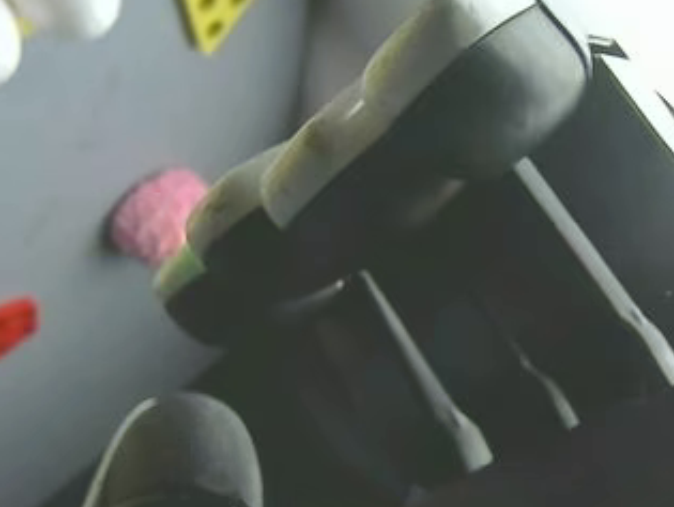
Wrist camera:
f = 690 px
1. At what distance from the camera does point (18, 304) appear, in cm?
I'd say 45.0 cm.
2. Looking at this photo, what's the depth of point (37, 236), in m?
The camera is 0.421 m from point (37, 236).
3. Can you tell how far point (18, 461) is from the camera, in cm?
That's 60.5 cm.
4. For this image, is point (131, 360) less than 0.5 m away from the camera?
no
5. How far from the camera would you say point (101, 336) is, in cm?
It's roughly 56.1 cm from the lens.
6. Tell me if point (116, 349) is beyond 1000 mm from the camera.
no
